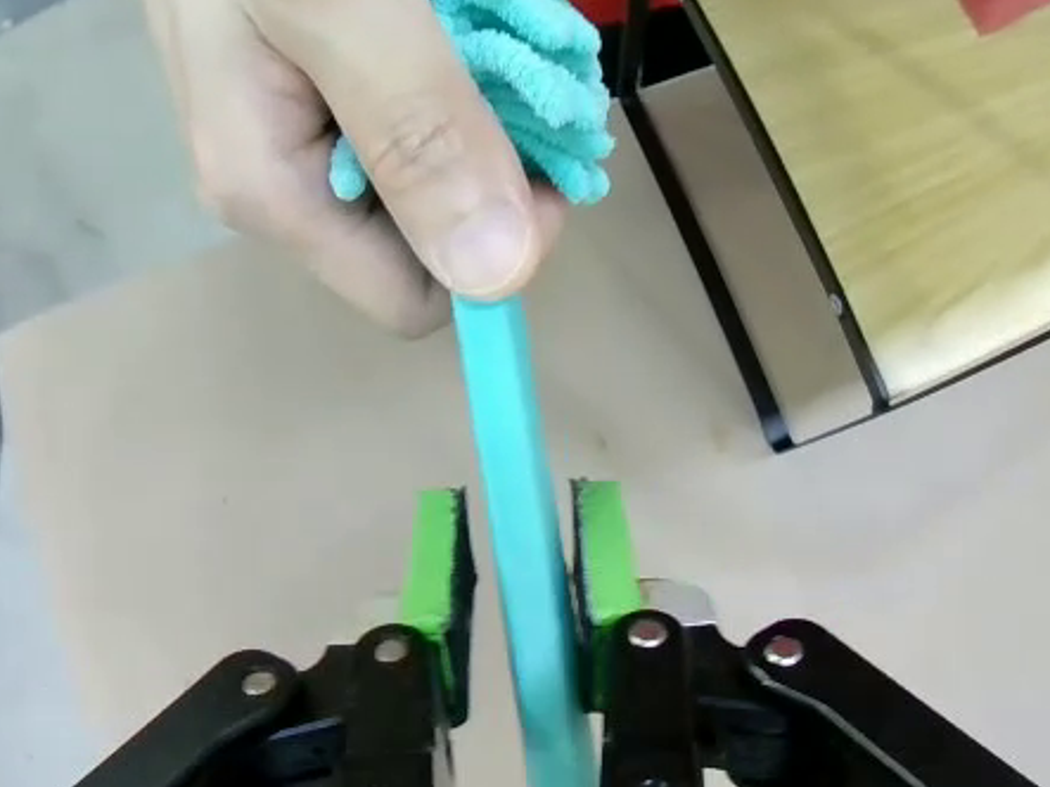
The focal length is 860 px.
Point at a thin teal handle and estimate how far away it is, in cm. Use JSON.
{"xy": [489, 330], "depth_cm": 14.1}
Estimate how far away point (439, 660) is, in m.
0.10
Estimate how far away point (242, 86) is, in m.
0.15
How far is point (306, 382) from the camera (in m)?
0.44
